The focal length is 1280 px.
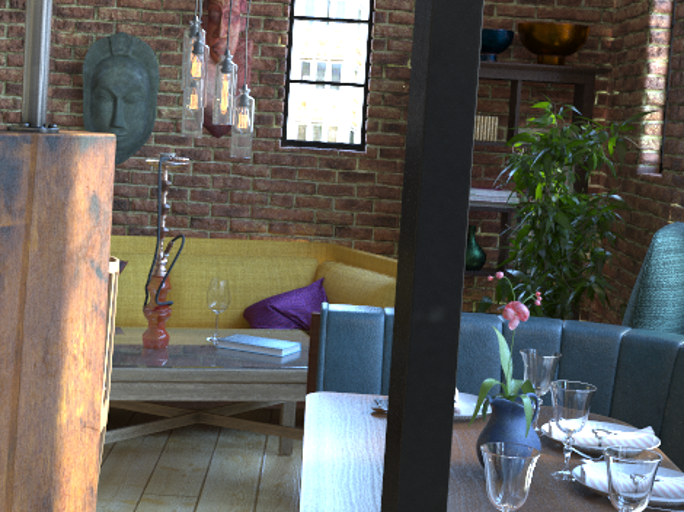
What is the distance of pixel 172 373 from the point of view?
4324 millimetres

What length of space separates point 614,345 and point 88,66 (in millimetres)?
3321

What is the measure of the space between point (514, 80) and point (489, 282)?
1.00 meters

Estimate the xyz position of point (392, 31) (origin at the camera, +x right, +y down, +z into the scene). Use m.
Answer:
(0.24, -1.08, 6.14)

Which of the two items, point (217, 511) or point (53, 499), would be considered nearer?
point (53, 499)

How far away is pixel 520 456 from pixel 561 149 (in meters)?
2.97

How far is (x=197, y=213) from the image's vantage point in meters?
6.22

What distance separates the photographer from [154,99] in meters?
6.10

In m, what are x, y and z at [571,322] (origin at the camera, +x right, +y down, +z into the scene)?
(0.67, 0.19, 3.79)

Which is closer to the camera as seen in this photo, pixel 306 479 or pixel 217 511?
pixel 306 479

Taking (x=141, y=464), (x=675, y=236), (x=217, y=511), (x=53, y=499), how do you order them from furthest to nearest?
1. (x=141, y=464)
2. (x=217, y=511)
3. (x=675, y=236)
4. (x=53, y=499)

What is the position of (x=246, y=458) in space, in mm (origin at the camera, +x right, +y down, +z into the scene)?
(-378, 805, 5131)

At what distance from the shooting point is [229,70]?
14.9 ft

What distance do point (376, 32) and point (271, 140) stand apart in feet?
2.37

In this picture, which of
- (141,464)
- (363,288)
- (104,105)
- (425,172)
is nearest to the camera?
(425,172)

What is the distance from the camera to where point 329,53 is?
628 cm

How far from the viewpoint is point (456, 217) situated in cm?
27

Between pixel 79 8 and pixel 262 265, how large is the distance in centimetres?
153

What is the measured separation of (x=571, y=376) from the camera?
12.1 ft

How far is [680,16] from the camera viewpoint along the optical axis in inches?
196

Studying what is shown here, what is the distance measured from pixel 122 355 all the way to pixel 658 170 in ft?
8.20

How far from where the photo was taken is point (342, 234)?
6.25 meters

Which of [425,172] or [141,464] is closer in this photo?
[425,172]
